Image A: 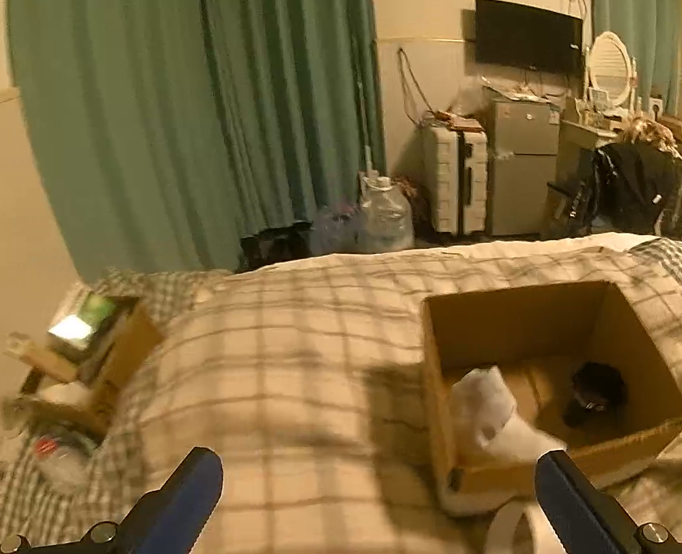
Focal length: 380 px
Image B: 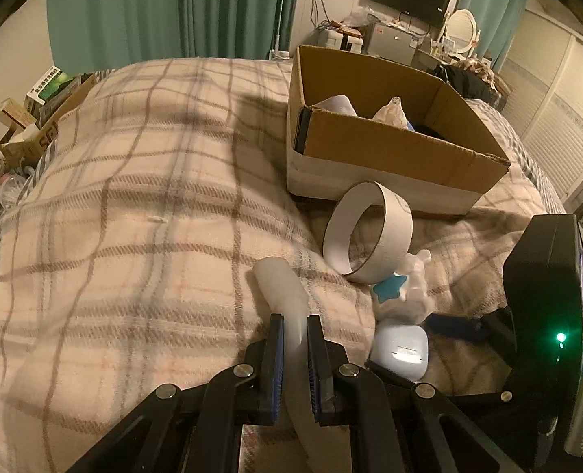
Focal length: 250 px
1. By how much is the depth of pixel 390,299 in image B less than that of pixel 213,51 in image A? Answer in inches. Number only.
61.4
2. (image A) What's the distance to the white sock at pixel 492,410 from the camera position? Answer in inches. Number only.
12.5
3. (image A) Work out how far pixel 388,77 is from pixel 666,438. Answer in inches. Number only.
85.5
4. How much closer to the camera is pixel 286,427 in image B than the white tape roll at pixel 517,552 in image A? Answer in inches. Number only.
4.9
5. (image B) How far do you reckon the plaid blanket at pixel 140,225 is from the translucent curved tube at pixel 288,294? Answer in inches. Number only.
4.2
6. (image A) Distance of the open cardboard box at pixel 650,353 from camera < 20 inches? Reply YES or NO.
YES
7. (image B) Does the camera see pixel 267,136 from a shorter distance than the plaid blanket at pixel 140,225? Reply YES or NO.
NO
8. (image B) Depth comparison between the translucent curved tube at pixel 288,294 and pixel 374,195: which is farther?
pixel 374,195
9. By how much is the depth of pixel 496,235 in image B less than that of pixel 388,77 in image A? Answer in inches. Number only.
69.0
